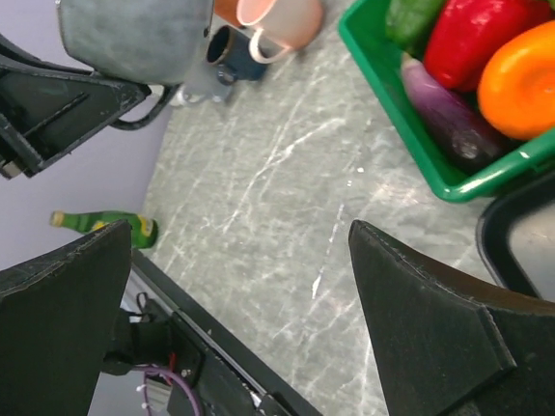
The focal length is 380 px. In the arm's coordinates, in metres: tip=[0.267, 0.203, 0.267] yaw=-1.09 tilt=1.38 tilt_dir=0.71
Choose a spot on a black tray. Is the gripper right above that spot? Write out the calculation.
Black tray: at (514, 233)
Where the gripper would land: (488, 287)
Offset right in the image ~ 0.028 m
Offset up in the image ~ 0.039 m
Image right, in the arm's axes = (cos(yaw), sin(yaw)) = (cos(-1.09), sin(-1.09)) = (0.462, -0.887)
Image up, in the arm's axes = (-sin(yaw), cos(yaw)) = (0.887, 0.462)
Move = offset right * image right + offset up * image up = 0.028 * (0.462, -0.887) + 0.039 * (0.887, 0.462) = (0.048, -0.007) m
Goal = tip + move = (0.267, 0.203) + (0.048, -0.007) = (0.315, 0.196) m
Distance to move = sqrt(0.048**2 + (-0.007)**2) = 0.049 m
Lined up (within 0.02 m)? 0.049 >= 0.02, so no
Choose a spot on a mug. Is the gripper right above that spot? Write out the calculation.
Mug: at (277, 6)
Where the gripper would land: (488, 287)
Offset right in the image ~ -0.136 m
Offset up in the image ~ 0.351 m
Image right, in the arm's axes = (cos(yaw), sin(yaw)) = (cos(-1.09), sin(-1.09)) = (0.462, -0.887)
Image up, in the arm's axes = (-sin(yaw), cos(yaw)) = (0.887, 0.462)
Move = offset right * image right + offset up * image up = -0.136 * (0.462, -0.887) + 0.351 * (0.887, 0.462) = (0.249, 0.283) m
Goal = tip + move = (0.267, 0.203) + (0.249, 0.283) = (0.516, 0.486) m
Distance to move = sqrt(0.249**2 + 0.283**2) = 0.377 m
Lined up (within 0.02 m)? 0.377 >= 0.02, so no
